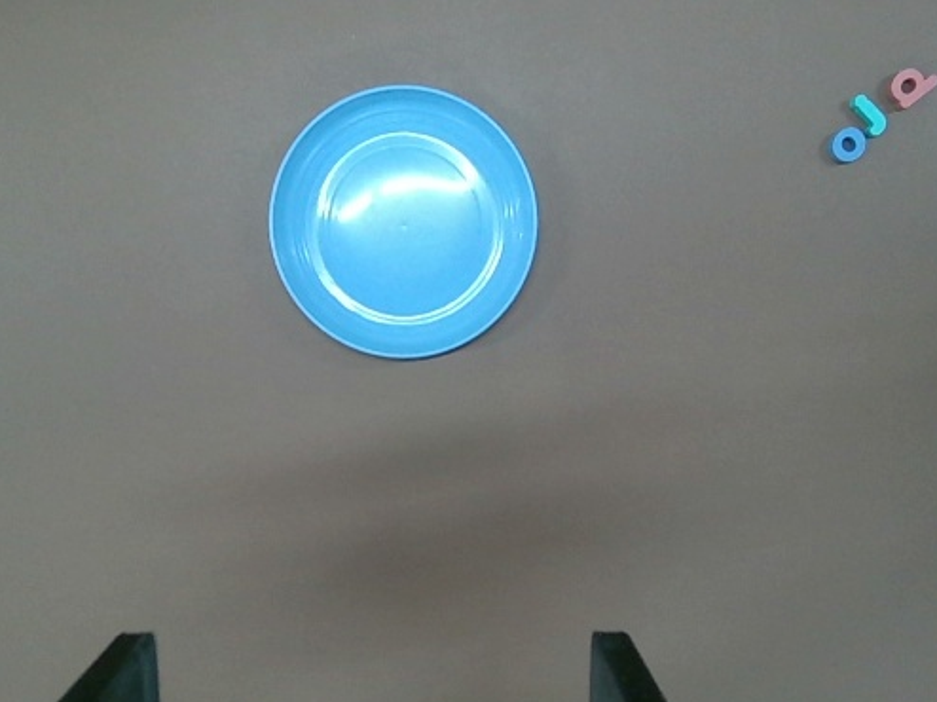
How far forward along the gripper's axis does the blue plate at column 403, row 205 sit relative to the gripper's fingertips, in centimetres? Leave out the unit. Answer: 40.5
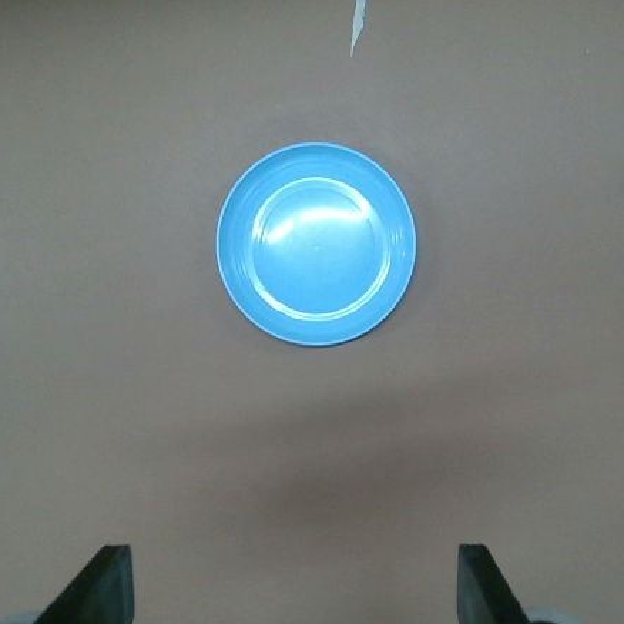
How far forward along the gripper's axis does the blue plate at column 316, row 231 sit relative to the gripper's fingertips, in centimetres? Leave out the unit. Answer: 40.9
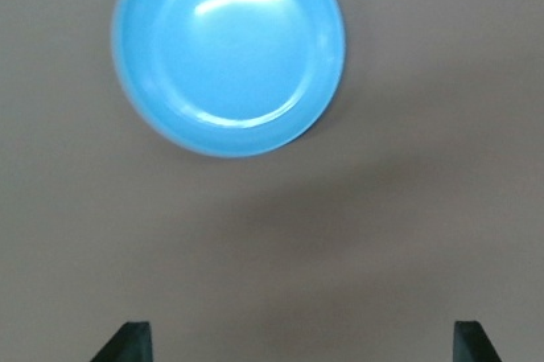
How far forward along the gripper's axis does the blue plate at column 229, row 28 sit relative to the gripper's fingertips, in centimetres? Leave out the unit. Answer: 30.6
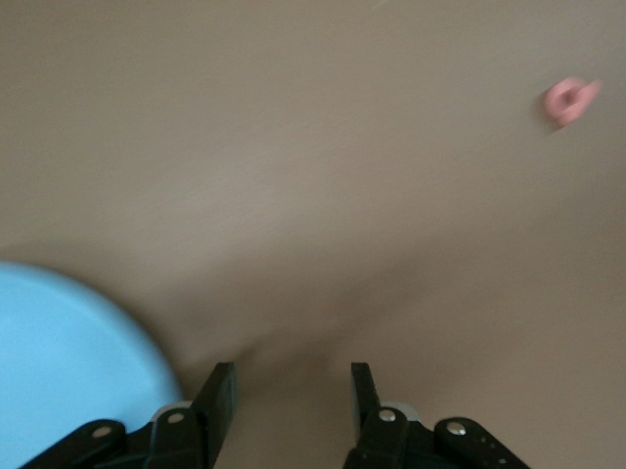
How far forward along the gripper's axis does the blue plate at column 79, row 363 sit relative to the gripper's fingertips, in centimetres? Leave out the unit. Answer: 2.9
